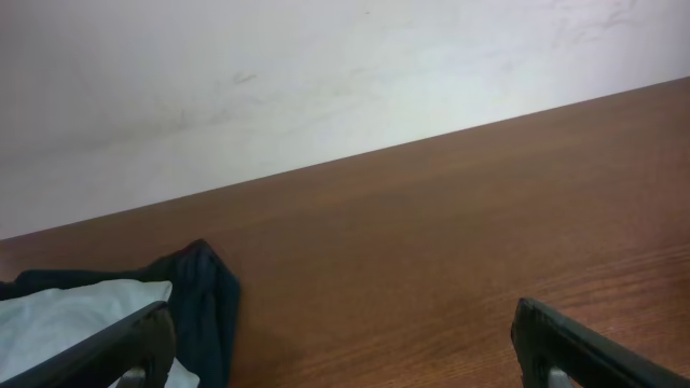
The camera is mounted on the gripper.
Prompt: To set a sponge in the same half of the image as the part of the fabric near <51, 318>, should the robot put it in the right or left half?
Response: Left

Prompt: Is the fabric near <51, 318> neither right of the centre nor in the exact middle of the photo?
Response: Yes

